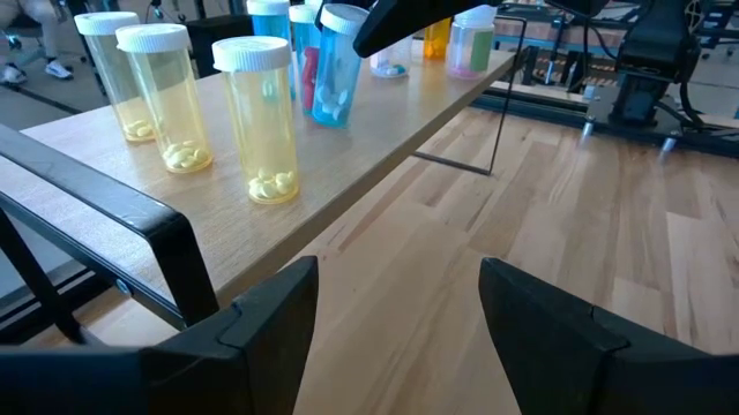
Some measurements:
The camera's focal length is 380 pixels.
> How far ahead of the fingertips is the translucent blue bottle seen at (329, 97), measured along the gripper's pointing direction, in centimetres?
About 12.5 centimetres along the axis.
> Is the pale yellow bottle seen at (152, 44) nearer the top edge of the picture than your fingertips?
Yes.
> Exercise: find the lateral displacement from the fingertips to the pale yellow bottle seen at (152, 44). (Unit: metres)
Close to 0.096 metres left.
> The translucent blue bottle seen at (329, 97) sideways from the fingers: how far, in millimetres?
Roughly 35 millimetres left for the translucent blue bottle seen at (329, 97).
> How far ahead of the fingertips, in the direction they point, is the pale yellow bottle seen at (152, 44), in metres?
0.062 metres.
